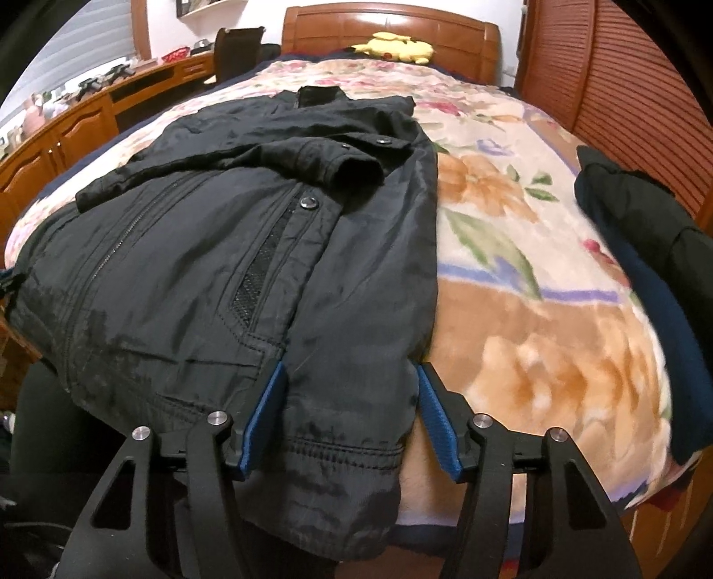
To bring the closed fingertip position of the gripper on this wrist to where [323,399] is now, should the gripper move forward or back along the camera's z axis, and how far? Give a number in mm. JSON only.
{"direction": "back", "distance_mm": 21}

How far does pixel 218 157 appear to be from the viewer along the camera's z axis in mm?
258

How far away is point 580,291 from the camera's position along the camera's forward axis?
16.5cm

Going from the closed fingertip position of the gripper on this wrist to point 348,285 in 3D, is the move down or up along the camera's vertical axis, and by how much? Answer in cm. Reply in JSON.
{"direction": "up", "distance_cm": 4.2}

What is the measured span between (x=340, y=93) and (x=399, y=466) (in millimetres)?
663

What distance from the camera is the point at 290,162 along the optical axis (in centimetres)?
22.0

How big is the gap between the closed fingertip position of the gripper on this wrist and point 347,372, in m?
0.016

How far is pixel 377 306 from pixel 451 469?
0.084 m

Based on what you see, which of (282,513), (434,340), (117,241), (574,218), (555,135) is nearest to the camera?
(282,513)

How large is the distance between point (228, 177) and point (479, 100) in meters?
0.880

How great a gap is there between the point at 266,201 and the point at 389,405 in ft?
0.572

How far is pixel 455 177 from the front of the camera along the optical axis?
0.284 m

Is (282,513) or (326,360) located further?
(326,360)

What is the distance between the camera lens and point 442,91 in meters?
0.770

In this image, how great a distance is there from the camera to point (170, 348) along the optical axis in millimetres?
121

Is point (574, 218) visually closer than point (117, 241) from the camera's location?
No

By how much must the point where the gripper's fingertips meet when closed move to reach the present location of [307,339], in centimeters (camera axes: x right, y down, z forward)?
(-2.1, -1.6, 0.0)

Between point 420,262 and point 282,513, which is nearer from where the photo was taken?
point 282,513

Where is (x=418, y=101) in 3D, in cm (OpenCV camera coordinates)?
(18.3, -51.0, 57.3)

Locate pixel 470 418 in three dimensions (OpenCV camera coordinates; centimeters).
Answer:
(3.8, 3.9, 7.4)

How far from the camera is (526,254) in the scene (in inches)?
7.79

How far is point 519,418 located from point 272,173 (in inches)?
10.45

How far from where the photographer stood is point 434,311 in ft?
0.462

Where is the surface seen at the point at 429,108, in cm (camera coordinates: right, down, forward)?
(18.9, -43.7, 51.6)

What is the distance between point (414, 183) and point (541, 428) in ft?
0.651

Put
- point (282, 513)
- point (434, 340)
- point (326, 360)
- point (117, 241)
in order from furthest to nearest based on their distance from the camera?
point (117, 241) → point (434, 340) → point (326, 360) → point (282, 513)

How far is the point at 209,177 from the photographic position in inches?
9.30
